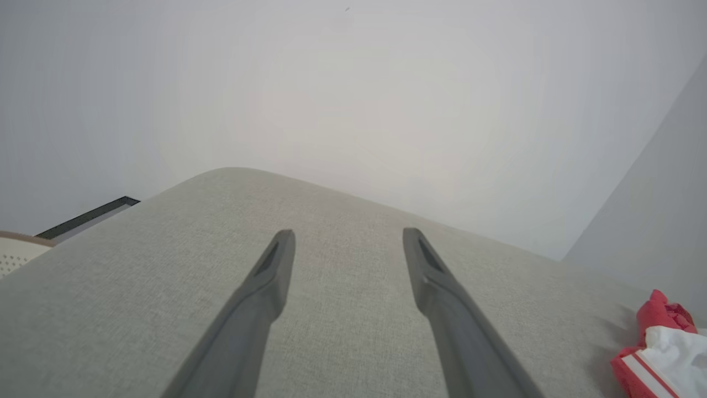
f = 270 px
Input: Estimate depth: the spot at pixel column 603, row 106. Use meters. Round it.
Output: about 0.58 metres
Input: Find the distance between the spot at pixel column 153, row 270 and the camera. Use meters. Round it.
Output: about 0.26 metres
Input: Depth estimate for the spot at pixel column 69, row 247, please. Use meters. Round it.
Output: about 0.27 metres
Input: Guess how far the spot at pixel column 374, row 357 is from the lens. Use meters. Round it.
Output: about 0.24 metres
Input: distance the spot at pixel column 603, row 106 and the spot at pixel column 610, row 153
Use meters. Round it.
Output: about 0.12 metres
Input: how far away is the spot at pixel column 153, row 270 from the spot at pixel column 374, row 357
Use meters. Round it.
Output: about 0.23 metres
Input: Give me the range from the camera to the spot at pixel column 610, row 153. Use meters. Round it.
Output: about 0.62 metres
